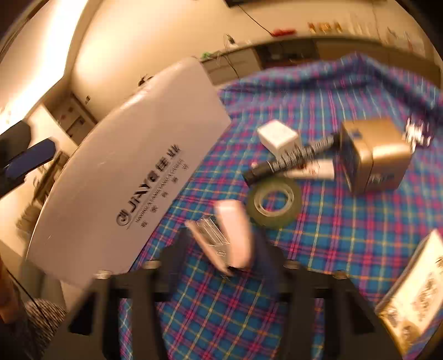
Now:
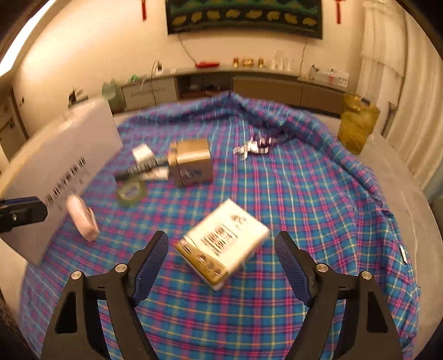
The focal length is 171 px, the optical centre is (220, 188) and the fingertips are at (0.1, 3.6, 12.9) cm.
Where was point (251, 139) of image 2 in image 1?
[409, 123]
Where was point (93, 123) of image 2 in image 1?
[183, 87]
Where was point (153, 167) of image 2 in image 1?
[308, 157]
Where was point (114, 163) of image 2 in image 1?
[225, 149]
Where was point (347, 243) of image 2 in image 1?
out of view
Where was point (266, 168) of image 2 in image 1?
[437, 169]
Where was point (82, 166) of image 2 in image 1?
[175, 157]
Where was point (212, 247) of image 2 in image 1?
[419, 311]
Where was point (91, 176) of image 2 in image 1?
[191, 170]
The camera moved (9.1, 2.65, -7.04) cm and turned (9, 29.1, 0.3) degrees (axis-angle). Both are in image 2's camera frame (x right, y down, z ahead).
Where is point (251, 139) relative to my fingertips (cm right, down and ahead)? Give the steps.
In image 1: (409, 123)
Lens distortion: too large to triangulate
Depth: about 28.8 cm
Right of the camera: about 5.4 cm
Down from the camera: about -8.6 cm
From the fingertips = (right, down, depth) - fingertips = (5.4, -8.6, 28.8) - (0.1, 3.6, 12.9) = (5.3, -12.2, 15.9) cm
Between the fingers? no
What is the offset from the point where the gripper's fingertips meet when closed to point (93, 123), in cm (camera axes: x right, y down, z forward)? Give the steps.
In image 1: (183, 87)
Lens distortion: too large to triangulate
Depth: about 20.9 cm
Right of the camera: about -21.1 cm
Down from the camera: about -10.9 cm
From the fingertips = (right, down, depth) - fingertips = (-21.1, -10.9, 20.9) - (0.1, 3.6, 12.9) = (-21.2, -14.5, 8.0) cm
Between the fingers? no
